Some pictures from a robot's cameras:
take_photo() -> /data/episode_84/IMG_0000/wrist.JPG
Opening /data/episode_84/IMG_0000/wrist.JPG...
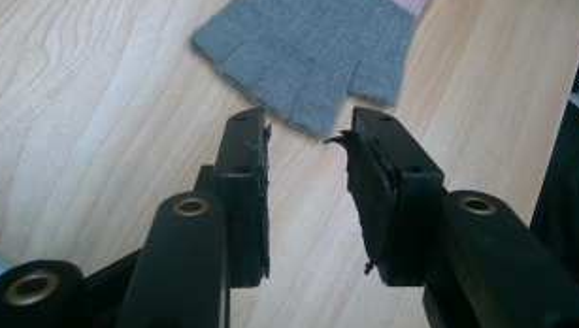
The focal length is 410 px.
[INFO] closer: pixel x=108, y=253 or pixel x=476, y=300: pixel x=476, y=300
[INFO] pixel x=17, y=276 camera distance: 6cm
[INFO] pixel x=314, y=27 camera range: 24cm
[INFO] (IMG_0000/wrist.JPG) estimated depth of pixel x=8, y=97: 19cm
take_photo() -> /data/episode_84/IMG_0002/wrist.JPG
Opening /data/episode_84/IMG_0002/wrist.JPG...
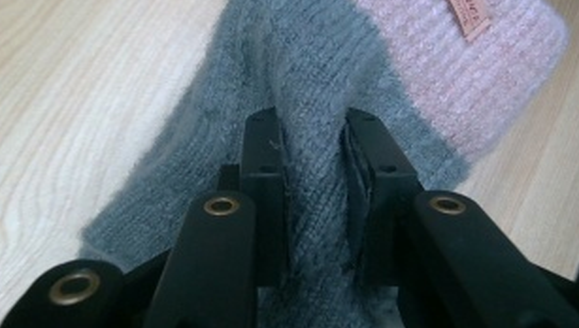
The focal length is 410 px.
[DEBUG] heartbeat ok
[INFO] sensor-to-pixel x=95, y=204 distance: 18cm
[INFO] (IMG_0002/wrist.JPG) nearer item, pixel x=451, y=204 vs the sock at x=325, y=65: pixel x=451, y=204
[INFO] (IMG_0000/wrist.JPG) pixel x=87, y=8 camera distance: 21cm
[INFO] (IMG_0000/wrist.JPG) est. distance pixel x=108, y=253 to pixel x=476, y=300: 17cm
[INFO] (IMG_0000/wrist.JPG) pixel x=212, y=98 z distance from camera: 22cm
